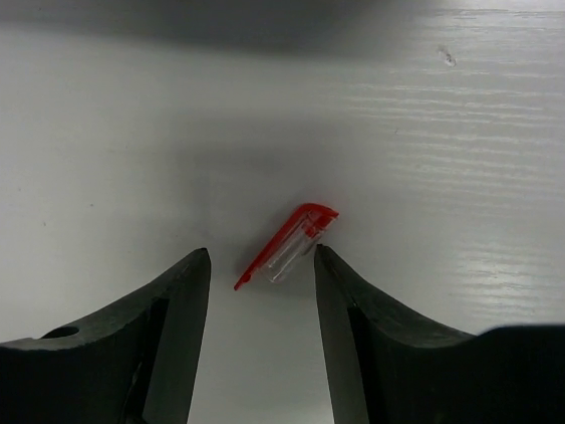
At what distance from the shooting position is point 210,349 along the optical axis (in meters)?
0.174

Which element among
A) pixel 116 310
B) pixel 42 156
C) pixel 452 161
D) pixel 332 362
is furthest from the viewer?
pixel 42 156

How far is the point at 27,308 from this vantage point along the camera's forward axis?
0.608ft

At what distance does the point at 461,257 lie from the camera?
0.144 metres

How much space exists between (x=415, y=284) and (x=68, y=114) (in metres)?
0.150

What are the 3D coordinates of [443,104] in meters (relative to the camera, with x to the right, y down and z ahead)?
(0.053, -0.035, 0.131)

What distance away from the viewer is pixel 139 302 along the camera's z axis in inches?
3.62

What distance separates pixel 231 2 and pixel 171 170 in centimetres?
6.4

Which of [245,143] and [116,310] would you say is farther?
[245,143]

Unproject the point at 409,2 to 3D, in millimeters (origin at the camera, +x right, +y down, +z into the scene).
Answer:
(40, -66, 124)

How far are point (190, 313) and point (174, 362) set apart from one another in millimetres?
19

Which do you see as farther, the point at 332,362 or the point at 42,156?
the point at 42,156

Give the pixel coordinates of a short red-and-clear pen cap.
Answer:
(289, 246)

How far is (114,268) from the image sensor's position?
0.170m

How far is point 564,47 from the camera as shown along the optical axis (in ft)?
0.395

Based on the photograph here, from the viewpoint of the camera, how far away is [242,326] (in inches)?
6.60

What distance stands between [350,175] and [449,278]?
2.09 inches

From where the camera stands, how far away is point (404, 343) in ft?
0.201
